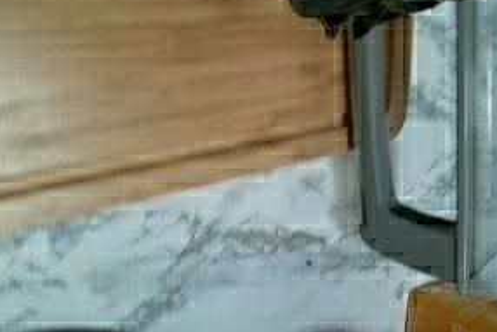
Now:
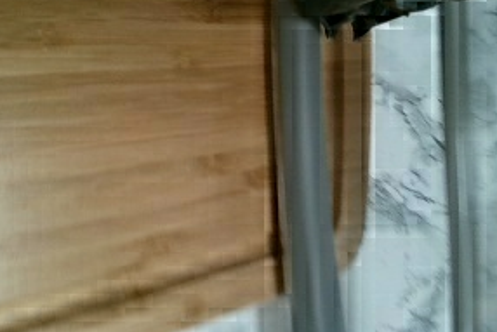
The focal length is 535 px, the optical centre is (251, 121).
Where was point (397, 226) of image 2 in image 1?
[428, 118]
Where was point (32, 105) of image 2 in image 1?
[216, 32]
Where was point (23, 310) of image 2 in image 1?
[214, 144]
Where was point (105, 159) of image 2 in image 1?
[252, 63]
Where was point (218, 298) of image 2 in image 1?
[313, 148]
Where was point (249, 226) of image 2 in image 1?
[331, 107]
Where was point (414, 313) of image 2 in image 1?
[441, 177]
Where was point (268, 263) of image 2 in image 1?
[344, 130]
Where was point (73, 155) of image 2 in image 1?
[236, 61]
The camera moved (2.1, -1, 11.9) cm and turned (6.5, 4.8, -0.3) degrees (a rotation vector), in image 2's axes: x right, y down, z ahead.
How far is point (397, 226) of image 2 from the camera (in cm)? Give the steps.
Match in image 1: (428, 118)
Lens distortion: small
Without the rotation = (428, 118) rotated by (-6.5, -4.8, 0.3) degrees = (380, 179)
Disparity in y = 179 - 226 = -47 px
Pixels from centre = 179 - 121 = 58 px
Depth = (focal length · move down - pixels from centre · move ahead) / disparity = (535 · (-1) - 58 · 11.9) / (-47) = (-535 - 690.2) / (-47) = -1225.2 / (-47) = 26.1 cm
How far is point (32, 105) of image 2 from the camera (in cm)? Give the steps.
Match in image 1: (216, 32)
Lens distortion: small
Without the rotation = (216, 32) rotated by (-6.5, -4.8, 0.3) degrees = (172, 93)
Disparity in x = 172 - 32 = 140 px
Pixels from centre = 172 - 251 = -79 px
Depth = (focal length · move right - pixels from centre · move ahead) / disparity = (535 · 2.1 - (-79) · 11.9) / 140 = (1123.5 - (-940.1)) / 140 = 2063.6 / 140 = 14.7 cm
